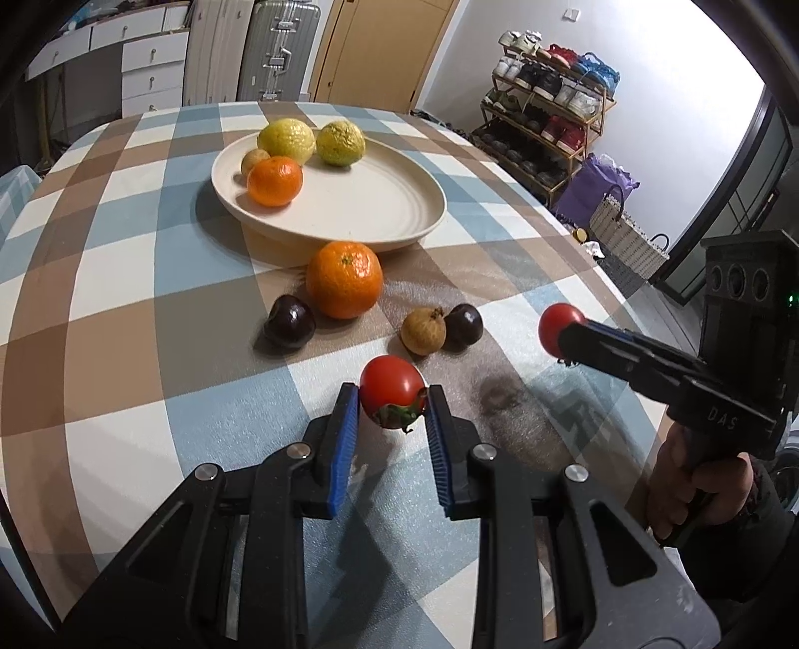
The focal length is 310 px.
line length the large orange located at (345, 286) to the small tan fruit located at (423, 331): 5 centimetres
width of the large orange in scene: 4 centimetres
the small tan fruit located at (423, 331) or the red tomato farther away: the small tan fruit
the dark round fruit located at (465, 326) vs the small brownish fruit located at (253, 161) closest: the dark round fruit
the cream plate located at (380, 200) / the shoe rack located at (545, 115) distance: 165 centimetres
